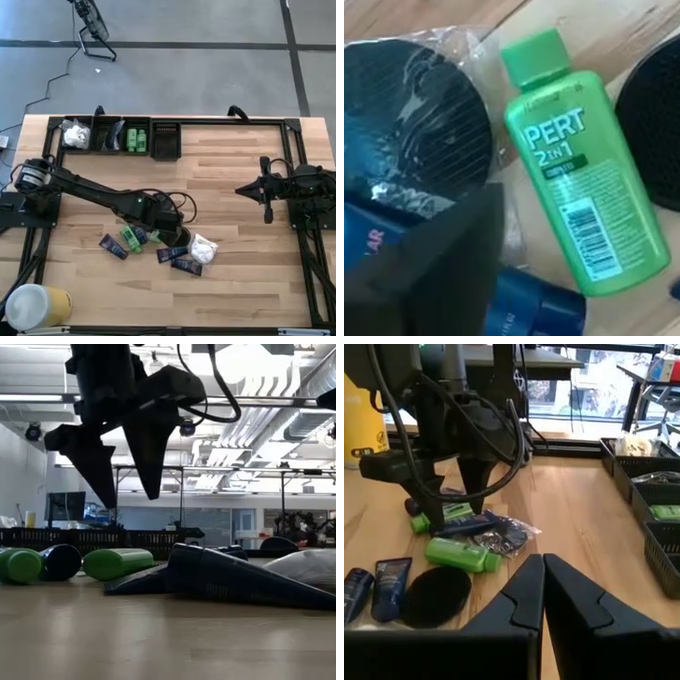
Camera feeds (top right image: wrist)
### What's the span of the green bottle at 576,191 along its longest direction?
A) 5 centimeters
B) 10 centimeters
B

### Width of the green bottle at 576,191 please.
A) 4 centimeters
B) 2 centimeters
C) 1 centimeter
A

